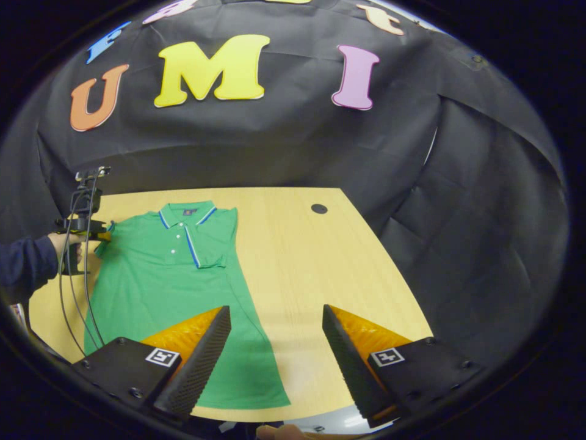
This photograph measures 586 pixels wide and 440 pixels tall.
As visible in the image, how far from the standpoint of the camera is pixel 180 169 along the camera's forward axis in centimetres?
57.5

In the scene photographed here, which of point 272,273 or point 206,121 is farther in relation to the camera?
point 206,121

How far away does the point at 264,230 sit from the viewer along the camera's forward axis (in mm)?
511

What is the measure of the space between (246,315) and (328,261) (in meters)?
0.235

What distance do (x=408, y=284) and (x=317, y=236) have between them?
70.7cm

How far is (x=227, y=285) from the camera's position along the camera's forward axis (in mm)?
348

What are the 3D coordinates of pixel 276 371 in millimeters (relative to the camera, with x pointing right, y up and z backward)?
(-18, -272, -222)

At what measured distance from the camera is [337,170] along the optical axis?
2.357ft

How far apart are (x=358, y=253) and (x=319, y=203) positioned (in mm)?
252

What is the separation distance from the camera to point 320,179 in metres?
0.737

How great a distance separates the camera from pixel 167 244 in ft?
1.352

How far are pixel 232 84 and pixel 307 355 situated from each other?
0.769 metres

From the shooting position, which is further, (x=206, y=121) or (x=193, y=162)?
(x=193, y=162)

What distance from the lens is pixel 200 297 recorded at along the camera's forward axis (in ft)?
1.017

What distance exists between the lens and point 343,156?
0.680 m

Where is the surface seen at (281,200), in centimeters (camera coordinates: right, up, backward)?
(-3.7, 7.5, -64.9)

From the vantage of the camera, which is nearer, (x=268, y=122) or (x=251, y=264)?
(x=251, y=264)

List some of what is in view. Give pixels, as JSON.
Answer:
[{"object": "dark sleeve", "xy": [21, 266]}]
